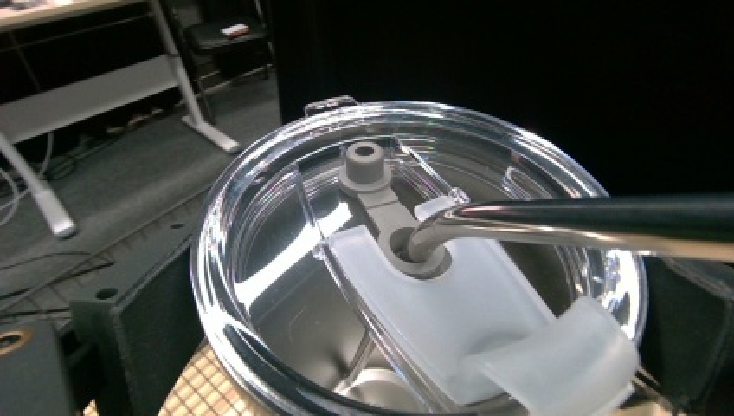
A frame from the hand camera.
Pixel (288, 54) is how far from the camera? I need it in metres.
1.4 m

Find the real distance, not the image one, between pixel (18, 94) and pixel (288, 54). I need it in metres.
1.2 m

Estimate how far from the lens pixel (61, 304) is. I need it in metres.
1.2 m

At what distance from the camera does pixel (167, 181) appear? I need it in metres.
1.6 m

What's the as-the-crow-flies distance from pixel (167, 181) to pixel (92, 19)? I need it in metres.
0.8 m

